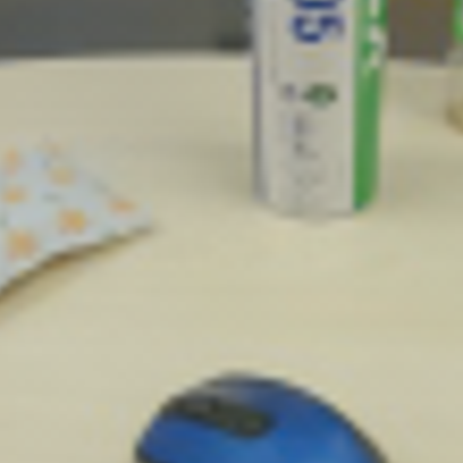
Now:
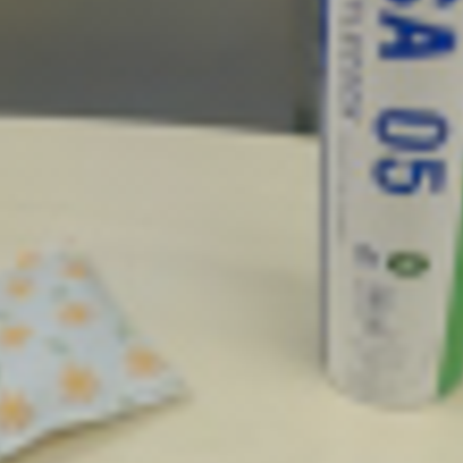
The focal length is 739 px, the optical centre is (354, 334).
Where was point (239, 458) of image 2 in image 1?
[204, 262]
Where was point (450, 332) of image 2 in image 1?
[357, 152]
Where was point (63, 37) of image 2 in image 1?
out of view
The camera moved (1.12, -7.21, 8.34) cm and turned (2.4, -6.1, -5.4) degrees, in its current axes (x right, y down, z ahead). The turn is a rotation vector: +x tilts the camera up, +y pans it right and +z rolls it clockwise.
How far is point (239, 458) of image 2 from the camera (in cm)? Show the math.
Match in image 1: (204, 262)
Lens distortion: small
With the camera's turn undone = (204, 262) rotated by (-2.4, 6.1, 5.4) degrees = (291, 284)
Parallax in y = 284 - 458 = -174 px
Pixels from centre = 284 - 334 = -50 px
Depth = (focal length · move down - pixels from centre · move ahead) / parallax = (739 · (-7.21) - (-50) · 8.34) / (-174) = (-5328.19 - (-417)) / (-174) = -4911.19 / (-174) = 28.2 cm
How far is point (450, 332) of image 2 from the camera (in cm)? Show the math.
Match in image 1: (357, 152)
Lens distortion: small
With the camera's turn undone = (357, 152) rotated by (-2.4, 6.1, 5.4) degrees = (451, 188)
Parallax in y = 188 - 332 = -144 px
Pixels from centre = 188 - 334 = -146 px
Depth = (focal length · move down - pixels from centre · move ahead) / parallax = (739 · (-7.21) - (-146) · 8.34) / (-144) = (-5328.19 - (-1217.64)) / (-144) = -4110.55 / (-144) = 28.5 cm
